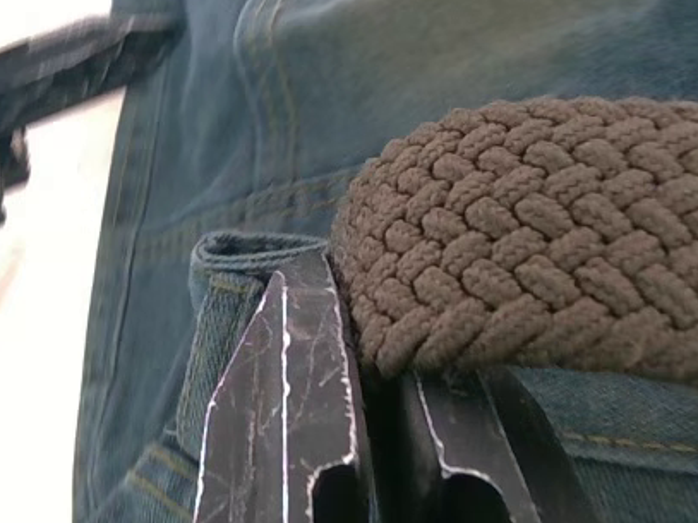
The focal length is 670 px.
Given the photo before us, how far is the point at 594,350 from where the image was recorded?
0.063 m

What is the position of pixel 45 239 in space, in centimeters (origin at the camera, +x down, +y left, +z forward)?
(-0.9, 12.1, 26.0)

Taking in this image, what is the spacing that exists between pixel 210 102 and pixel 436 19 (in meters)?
0.085

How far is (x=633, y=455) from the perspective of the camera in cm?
13.5

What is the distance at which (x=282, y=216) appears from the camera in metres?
0.204

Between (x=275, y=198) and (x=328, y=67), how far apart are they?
0.155 feet

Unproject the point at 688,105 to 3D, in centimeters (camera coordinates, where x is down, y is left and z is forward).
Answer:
(-1.6, -3.6, 7.2)

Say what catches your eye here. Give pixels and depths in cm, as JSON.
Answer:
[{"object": "braided belt", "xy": [609, 239], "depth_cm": 6.5}]

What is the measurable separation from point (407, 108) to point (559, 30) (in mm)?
47

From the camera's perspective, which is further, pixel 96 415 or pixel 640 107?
pixel 96 415

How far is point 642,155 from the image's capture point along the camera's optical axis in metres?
0.068

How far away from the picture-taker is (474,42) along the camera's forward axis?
19.6cm

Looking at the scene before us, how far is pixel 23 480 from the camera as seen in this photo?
21.7 centimetres

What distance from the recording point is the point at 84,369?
0.222 meters

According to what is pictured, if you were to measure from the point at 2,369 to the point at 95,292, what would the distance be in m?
0.049

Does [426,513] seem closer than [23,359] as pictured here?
Yes

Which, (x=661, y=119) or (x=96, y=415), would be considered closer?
(x=661, y=119)

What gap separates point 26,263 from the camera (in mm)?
261
